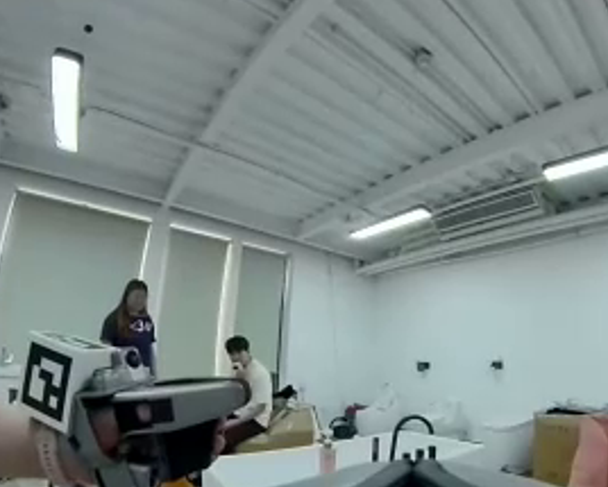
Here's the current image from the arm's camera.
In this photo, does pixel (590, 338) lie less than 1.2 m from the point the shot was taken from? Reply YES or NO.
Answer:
NO
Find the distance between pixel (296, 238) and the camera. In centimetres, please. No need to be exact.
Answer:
Around 465 cm.
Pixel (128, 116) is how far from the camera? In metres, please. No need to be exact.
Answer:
Roughly 2.92 m.
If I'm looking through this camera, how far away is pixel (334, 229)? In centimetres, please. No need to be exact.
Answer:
Maybe 463 cm.
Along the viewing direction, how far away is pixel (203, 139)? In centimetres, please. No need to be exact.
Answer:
277 cm from the camera.
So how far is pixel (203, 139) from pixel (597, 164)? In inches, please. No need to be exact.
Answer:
About 116 in.
